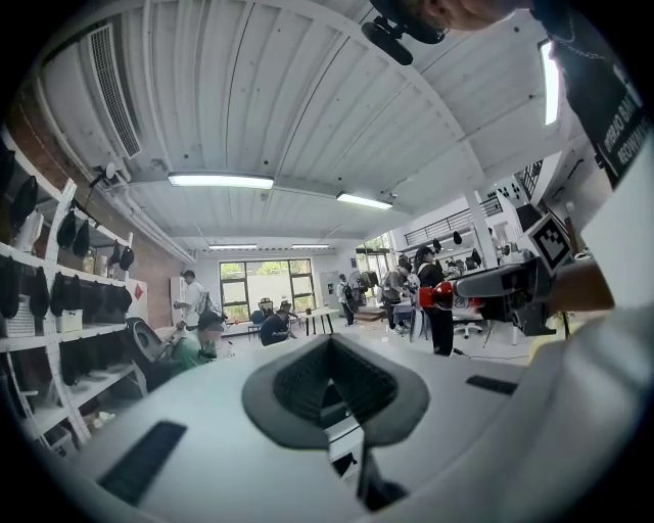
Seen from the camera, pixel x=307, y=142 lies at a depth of 1.6 meters.
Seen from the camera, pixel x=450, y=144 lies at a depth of 1.6 meters.
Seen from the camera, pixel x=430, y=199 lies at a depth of 3.2 meters.
